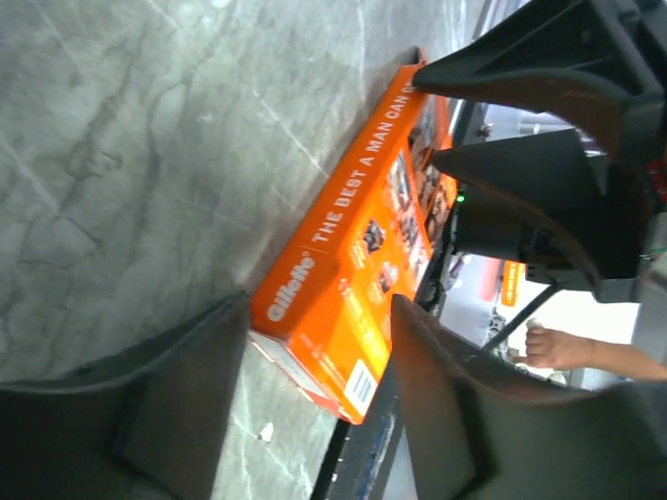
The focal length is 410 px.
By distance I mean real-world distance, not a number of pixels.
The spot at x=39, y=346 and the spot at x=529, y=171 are 21.5 cm apart.
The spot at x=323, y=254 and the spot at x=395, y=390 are 19.5 cm apart.
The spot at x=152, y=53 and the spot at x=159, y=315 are 7.3 cm apart.
